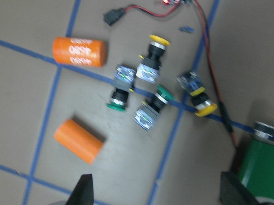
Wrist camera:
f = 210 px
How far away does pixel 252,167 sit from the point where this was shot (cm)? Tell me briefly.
33.7 centimetres from the camera.
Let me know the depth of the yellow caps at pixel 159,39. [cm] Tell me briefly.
Roughly 36.5 centimetres from the viewpoint.
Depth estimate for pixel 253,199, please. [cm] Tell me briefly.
11.0 centimetres from the camera.
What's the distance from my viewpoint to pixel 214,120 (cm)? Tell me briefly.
I'd estimate 38.2 centimetres.
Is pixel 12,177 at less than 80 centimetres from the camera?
Yes.
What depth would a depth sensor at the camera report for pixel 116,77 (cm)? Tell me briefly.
37.7 centimetres, roughly.
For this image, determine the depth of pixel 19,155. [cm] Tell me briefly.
41.1 centimetres or so.
